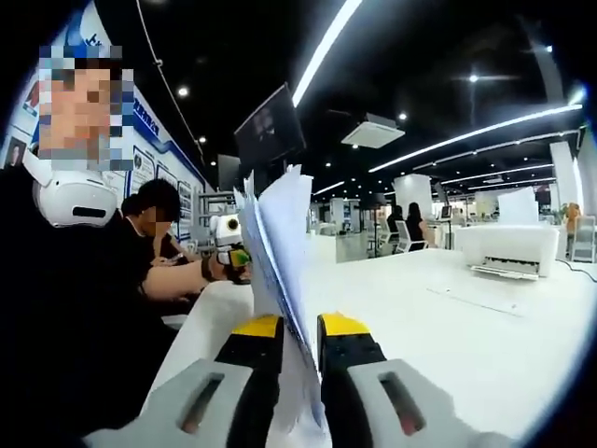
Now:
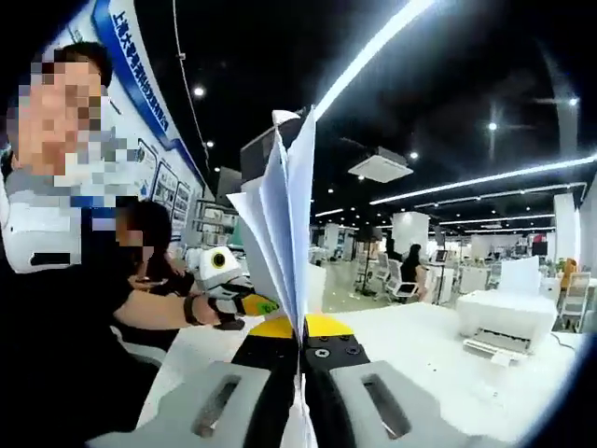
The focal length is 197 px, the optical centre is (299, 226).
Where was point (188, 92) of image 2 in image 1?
[172, 95]
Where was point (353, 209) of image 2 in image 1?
[353, 180]
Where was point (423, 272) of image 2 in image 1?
[430, 229]
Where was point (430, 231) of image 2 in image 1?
[433, 192]
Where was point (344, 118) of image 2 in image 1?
[326, 92]
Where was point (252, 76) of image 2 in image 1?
[231, 67]
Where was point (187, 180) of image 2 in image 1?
[187, 179]
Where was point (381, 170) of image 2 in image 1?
[373, 136]
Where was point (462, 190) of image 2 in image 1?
[456, 146]
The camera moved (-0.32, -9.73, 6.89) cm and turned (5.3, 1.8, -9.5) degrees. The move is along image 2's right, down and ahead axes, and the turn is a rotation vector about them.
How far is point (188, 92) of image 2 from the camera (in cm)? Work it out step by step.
In image 1: (172, 95)
Lens distortion: too large to triangulate
Depth by eye ≈ 199.3 cm
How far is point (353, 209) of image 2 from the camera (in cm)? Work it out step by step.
In image 1: (353, 180)
Lens distortion: small
With the camera's turn undone = (353, 180) rotated by (-5.3, -1.8, 9.5) degrees = (351, 208)
Disparity in x = 351 - 353 = -2 px, too small to triangulate
Depth by eye ≈ 541.7 cm
